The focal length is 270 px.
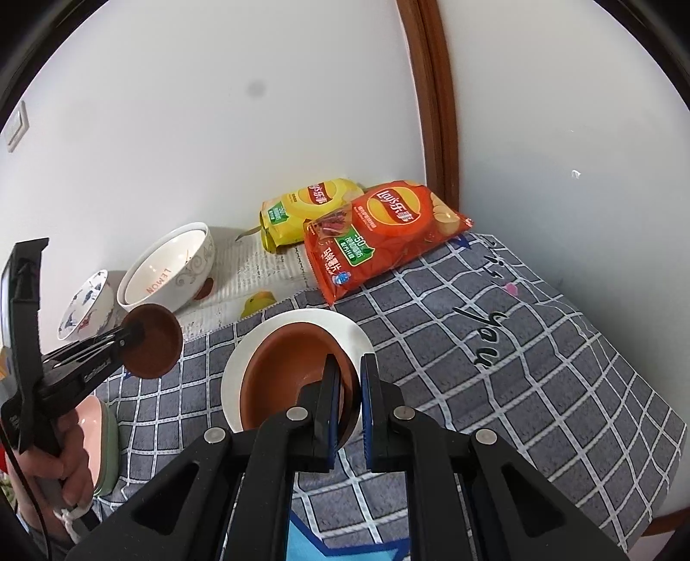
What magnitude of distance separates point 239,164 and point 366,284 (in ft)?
1.031

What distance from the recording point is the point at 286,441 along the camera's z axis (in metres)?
0.065

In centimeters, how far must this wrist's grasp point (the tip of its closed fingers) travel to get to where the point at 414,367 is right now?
11.3

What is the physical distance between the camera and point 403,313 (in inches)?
10.60

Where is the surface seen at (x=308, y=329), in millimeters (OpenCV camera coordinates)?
(-20, 17, 125)

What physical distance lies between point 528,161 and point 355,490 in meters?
0.454

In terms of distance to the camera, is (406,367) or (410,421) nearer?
(410,421)

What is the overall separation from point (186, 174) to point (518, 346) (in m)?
0.532

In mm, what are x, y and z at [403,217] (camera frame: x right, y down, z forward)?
(61, -89, 294)

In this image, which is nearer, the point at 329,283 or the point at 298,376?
the point at 298,376

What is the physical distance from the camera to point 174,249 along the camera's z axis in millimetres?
410

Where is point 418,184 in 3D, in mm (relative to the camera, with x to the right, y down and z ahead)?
(86, -139, 311)

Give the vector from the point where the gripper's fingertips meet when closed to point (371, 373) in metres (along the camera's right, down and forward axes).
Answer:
(0.007, -0.006, -0.028)

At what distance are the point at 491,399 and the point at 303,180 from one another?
1.472ft

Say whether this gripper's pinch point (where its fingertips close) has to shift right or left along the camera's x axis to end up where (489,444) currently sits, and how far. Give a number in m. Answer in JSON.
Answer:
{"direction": "right", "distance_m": 0.039}

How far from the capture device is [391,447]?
0.221ft

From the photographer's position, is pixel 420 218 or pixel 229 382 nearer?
pixel 229 382

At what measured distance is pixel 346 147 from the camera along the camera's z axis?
0.440m

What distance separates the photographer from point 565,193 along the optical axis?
0.257 metres

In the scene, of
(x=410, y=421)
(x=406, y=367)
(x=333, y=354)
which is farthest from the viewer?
(x=406, y=367)

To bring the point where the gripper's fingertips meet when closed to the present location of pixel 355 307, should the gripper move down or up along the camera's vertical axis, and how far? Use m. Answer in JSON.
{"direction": "up", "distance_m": 0.023}

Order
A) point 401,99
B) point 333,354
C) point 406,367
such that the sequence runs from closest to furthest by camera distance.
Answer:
point 333,354, point 406,367, point 401,99

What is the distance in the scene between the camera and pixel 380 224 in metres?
0.295

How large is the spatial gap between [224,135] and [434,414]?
1.587 ft

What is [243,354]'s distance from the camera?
206 millimetres

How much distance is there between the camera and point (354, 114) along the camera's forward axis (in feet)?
1.320

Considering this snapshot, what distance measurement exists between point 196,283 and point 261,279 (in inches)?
3.76
